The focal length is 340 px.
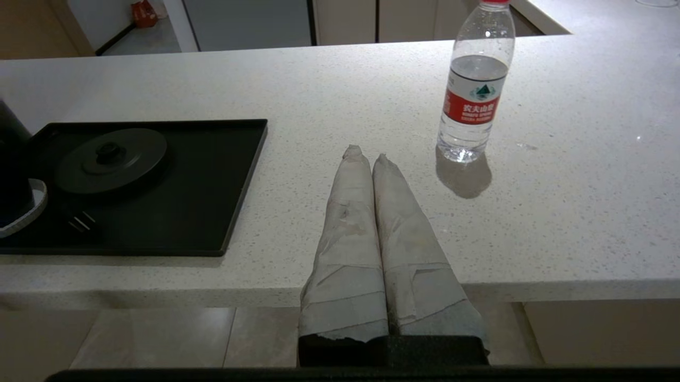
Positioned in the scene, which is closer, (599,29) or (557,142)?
(557,142)

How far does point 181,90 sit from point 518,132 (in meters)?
0.56

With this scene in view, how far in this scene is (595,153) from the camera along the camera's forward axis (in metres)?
0.43

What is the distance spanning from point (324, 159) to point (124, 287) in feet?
0.87

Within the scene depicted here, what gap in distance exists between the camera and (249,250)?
14.12 inches

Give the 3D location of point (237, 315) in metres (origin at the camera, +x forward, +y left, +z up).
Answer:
(1.133, 0.343, -0.398)

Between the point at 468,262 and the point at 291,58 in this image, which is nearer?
the point at 468,262

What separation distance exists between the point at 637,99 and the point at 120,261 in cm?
73.4

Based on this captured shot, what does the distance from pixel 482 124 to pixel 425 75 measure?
243 mm

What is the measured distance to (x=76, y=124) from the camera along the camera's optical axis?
0.53 m

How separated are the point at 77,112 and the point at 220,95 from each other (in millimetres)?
236

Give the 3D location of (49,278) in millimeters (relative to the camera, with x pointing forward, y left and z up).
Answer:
(347, 298, -84)

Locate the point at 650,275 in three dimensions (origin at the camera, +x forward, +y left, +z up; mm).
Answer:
(316, -293, -75)

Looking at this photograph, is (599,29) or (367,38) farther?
(367,38)

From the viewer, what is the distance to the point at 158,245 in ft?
1.20

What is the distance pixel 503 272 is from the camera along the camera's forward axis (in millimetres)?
325

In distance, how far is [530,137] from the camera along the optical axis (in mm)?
461

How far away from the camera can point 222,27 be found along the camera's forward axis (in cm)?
160.2

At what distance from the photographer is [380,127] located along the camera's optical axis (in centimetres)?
49.7

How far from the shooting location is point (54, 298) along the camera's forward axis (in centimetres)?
34.3

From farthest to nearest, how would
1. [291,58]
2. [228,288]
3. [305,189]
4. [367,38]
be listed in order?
1. [367,38]
2. [291,58]
3. [305,189]
4. [228,288]

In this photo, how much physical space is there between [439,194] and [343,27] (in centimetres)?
149.8

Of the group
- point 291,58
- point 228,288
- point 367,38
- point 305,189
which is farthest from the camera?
point 367,38
